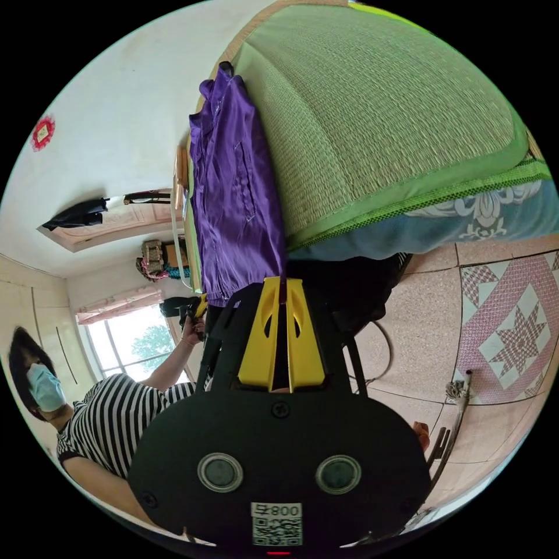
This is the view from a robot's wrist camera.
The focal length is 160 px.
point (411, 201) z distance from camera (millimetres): 84
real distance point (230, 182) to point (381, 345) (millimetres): 838
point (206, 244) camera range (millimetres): 493
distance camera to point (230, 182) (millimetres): 271
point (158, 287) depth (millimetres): 2486
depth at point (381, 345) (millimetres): 658
